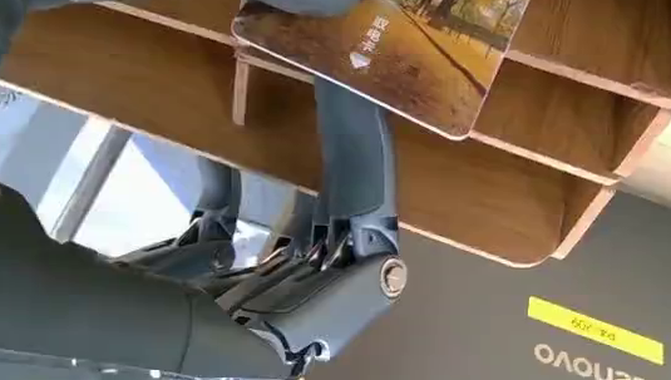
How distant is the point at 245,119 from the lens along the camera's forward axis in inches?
6.69

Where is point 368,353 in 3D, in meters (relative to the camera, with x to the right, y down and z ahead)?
(0.016, 0.080, 0.268)

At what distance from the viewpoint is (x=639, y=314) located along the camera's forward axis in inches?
11.59

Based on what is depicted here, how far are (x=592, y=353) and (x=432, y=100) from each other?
224mm

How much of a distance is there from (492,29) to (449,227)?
65 millimetres

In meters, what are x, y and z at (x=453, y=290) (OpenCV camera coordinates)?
(0.064, 0.054, 0.293)

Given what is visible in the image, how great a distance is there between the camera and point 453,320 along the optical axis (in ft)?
0.93

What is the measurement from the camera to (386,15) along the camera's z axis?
119mm

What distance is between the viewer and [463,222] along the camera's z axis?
0.536 ft

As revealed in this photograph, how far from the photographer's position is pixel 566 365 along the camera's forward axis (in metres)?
0.27

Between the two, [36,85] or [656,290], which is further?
[656,290]

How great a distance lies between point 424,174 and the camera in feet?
0.56

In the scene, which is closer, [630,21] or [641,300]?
[630,21]

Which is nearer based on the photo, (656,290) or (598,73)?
(598,73)

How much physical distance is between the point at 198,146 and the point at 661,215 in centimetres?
30.7

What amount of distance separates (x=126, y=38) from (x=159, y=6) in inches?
1.70

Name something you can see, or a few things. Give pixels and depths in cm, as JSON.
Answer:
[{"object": "card", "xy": [398, 29], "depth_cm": 11.9}]

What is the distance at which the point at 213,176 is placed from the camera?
0.597 feet
